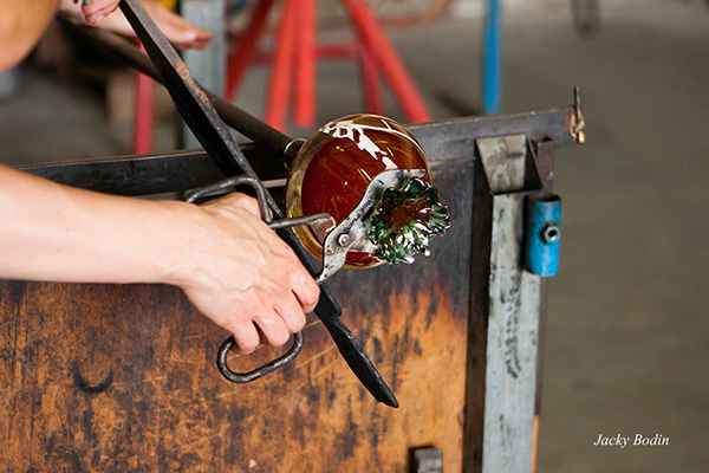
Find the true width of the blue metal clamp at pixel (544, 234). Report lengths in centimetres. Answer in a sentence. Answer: The real-world width of the blue metal clamp at pixel (544, 234) is close to 3.2 centimetres.
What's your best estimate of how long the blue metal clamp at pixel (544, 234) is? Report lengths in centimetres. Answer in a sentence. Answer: The longest visible dimension of the blue metal clamp at pixel (544, 234) is 8.0 centimetres.
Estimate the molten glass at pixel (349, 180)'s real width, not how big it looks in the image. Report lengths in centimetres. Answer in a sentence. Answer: The width of the molten glass at pixel (349, 180) is 12.5 centimetres.
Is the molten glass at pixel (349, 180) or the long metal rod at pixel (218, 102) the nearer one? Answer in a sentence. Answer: Comparing the molten glass at pixel (349, 180) and the long metal rod at pixel (218, 102), the smaller distance from the camera belongs to the molten glass.
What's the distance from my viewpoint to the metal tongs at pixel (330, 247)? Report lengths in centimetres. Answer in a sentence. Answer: The z-distance from the camera to the metal tongs at pixel (330, 247) is 97.5 centimetres.
